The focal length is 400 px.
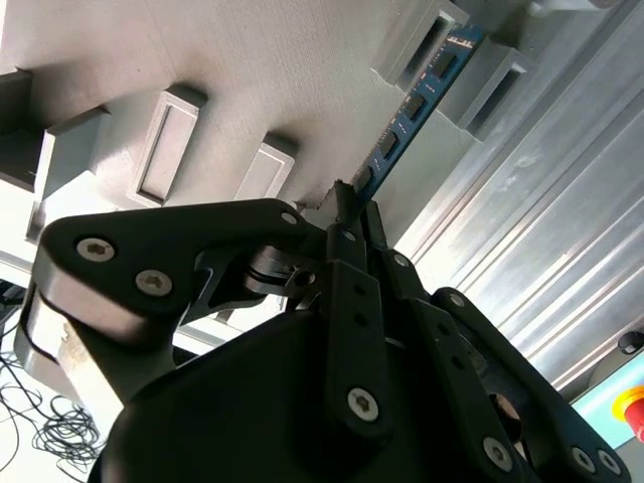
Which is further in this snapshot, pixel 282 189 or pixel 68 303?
pixel 282 189

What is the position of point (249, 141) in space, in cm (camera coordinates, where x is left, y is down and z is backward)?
(3.4, -4.6, -19.0)

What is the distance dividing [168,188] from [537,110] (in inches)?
7.18

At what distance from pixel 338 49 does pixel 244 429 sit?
0.16 metres

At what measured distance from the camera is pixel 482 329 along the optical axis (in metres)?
0.11

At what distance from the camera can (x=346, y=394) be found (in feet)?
0.22

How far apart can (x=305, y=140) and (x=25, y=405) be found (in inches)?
67.05

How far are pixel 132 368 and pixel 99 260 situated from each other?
2.1 centimetres

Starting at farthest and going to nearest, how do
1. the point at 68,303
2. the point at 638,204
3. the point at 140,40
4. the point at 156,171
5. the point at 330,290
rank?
1. the point at 638,204
2. the point at 156,171
3. the point at 140,40
4. the point at 330,290
5. the point at 68,303

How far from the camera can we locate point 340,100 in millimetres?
181

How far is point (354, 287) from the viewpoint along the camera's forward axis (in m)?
0.10

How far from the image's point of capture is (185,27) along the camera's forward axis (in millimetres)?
165

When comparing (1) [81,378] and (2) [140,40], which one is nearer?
(1) [81,378]

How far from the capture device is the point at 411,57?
15.3cm

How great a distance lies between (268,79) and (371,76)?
46 mm

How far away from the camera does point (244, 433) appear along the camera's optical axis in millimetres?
61

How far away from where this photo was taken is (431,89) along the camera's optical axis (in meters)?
0.14

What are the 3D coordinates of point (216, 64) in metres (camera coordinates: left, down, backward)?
(0.045, -0.076, -0.173)

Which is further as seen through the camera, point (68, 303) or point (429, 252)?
point (429, 252)

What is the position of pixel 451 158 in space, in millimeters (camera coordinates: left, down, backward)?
(-64, -39, -196)

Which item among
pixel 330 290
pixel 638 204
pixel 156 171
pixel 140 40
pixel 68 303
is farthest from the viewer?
pixel 638 204

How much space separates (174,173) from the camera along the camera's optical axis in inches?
7.52

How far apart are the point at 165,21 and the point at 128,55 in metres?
0.02
